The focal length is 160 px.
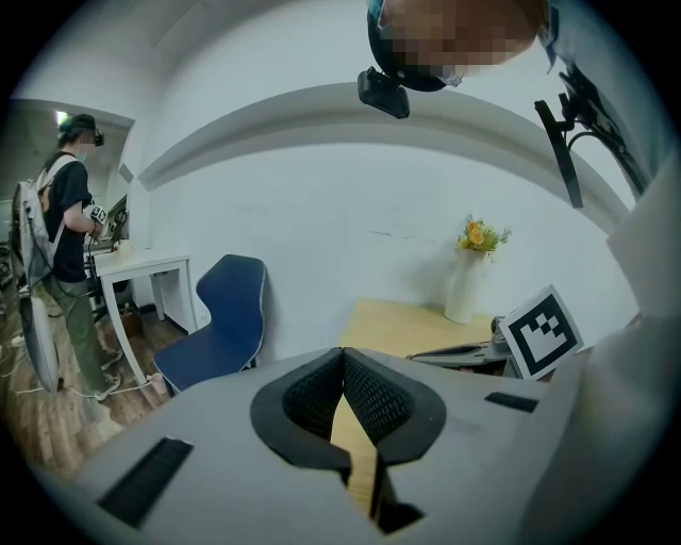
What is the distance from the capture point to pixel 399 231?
587 millimetres

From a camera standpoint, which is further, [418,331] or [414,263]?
[414,263]

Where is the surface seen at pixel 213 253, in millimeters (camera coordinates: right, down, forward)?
(-788, -104, 847)

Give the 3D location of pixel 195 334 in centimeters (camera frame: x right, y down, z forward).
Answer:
(-83.7, 37.3, 70.6)

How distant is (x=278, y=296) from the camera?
0.770m

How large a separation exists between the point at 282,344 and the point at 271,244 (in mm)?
549

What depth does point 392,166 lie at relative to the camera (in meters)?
0.547

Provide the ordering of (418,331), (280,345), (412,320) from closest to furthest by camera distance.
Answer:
(418,331) < (412,320) < (280,345)

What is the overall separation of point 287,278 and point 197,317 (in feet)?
3.394

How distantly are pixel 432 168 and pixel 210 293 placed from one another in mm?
1206

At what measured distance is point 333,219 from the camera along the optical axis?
0.639m

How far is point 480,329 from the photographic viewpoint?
43.0 centimetres

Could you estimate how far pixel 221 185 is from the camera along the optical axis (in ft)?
2.469

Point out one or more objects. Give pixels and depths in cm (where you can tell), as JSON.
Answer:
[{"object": "white wall", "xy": [318, 212], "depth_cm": 64.8}, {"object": "white desk", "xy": [144, 266]}, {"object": "person", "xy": [69, 246]}]

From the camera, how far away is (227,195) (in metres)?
0.752

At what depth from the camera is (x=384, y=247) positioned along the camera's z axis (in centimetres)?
61.1

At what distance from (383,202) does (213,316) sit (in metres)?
1.070

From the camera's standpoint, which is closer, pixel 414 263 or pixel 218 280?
pixel 414 263
